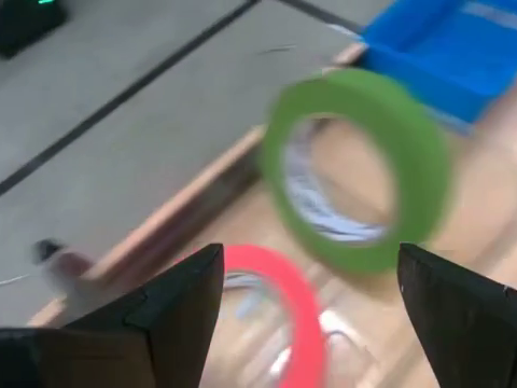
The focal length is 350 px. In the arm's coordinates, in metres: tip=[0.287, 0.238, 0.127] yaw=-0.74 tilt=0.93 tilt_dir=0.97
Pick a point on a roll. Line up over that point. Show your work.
Roll: at (351, 95)
Spot straight below the gripper: (336, 339)
Error right in the picture ≈ 0.021 m
Error up in the picture ≈ 0.088 m
Picture right, in the arm's axes = (cos(yaw), sin(yaw)) = (cos(-0.74), sin(-0.74)) = (0.738, -0.674)
Picture up, in the arm's axes = (-sin(yaw), cos(yaw)) = (0.674, 0.738)
Move = error right × picture right + error up × picture up = 0.021 × (0.738, -0.674) + 0.088 × (0.674, 0.738) = (0.075, 0.051) m
Target = tip + move = (0.287, 0.238) + (0.075, 0.051) = (0.362, 0.289) m
Distance to move = √(0.075² + 0.051²) = 0.091 m
Already lined up (within 0.02 m)? 0.091 ≥ 0.02, so no
